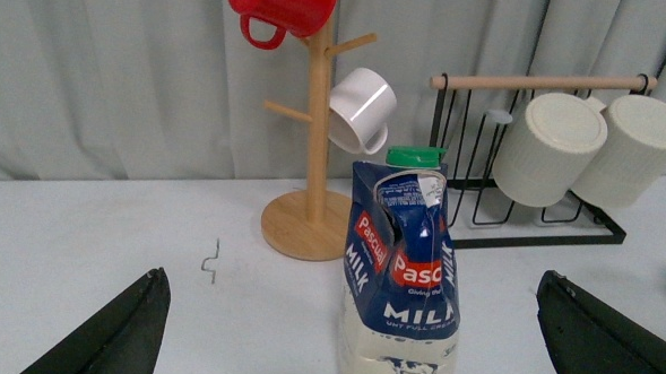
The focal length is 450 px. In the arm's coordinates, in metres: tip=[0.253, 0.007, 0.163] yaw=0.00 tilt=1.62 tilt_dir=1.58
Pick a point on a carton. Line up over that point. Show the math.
Carton: pixel (400, 312)
Going straight down, the gripper lands: below the image
Error right in the image ≈ 0.049 m
Error up in the image ≈ 0.105 m
Image right, in the arm's axes = (cos(yaw), sin(yaw)) = (cos(0.00), sin(0.00)) = (1.000, 0.000)
Image up, in the arm's axes = (-sin(yaw), cos(yaw)) = (0.000, 1.000)
Move = error right · image right + error up · image up = 0.049 · (1.000, 0.000) + 0.105 · (0.000, 1.000) = (0.049, 0.105) m
Goal = tip + move = (0.253, 0.007) + (0.049, 0.105) = (0.302, 0.112) m
Distance to move = √(0.049² + 0.105²) = 0.116 m
Lined up already (within 0.02 m)? 0.116 ≥ 0.02, so no
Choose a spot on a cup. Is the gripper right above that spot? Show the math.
Cup: pixel (363, 101)
Going straight down, the gripper lands: below the image
Error right in the image ≈ 0.054 m
Error up in the image ≈ 0.362 m
Image right, in the arm's axes = (cos(yaw), sin(yaw)) = (cos(0.00), sin(0.00)) = (1.000, 0.000)
Image up, in the arm's axes = (-sin(yaw), cos(yaw)) = (0.000, 1.000)
Move = error right · image right + error up · image up = 0.054 · (1.000, 0.000) + 0.362 · (0.000, 1.000) = (0.054, 0.362) m
Goal = tip + move = (0.253, 0.007) + (0.054, 0.362) = (0.307, 0.369) m
Distance to move = √(0.054² + 0.362²) = 0.366 m
Lined up (within 0.02 m)? 0.366 ≥ 0.02, so no
